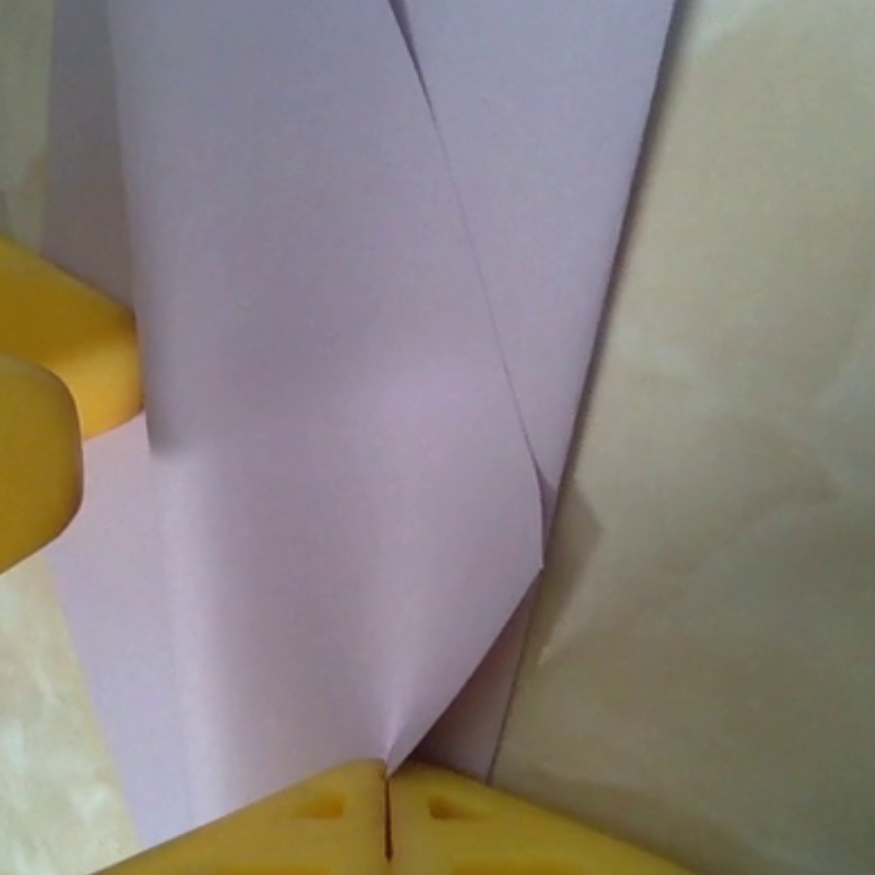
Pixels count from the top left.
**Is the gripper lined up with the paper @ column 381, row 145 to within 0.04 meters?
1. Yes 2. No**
2. No

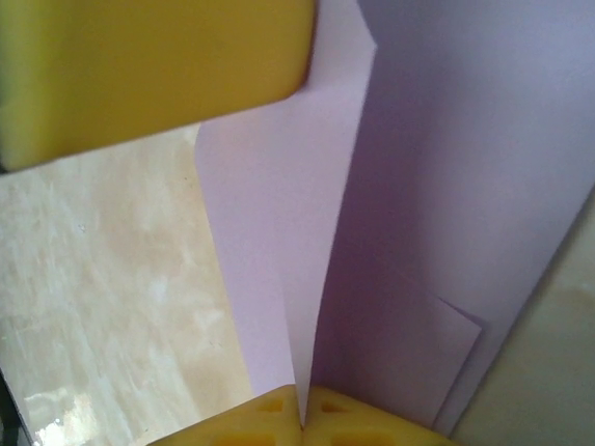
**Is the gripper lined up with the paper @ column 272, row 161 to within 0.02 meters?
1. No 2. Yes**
1. No

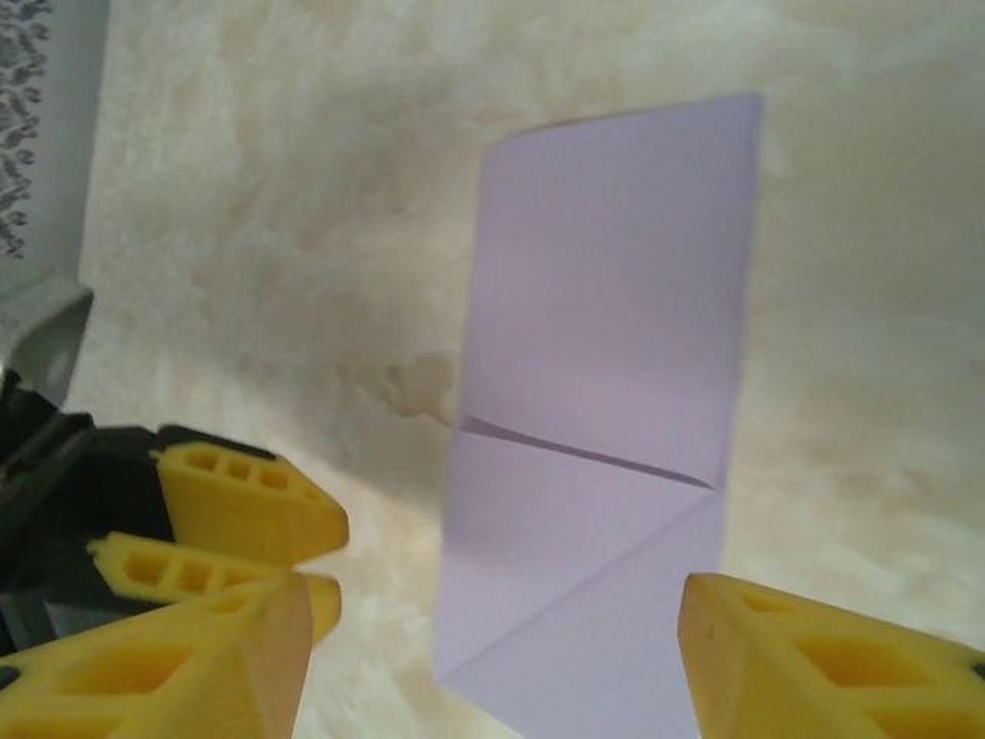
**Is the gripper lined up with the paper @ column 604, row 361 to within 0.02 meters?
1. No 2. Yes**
1. No

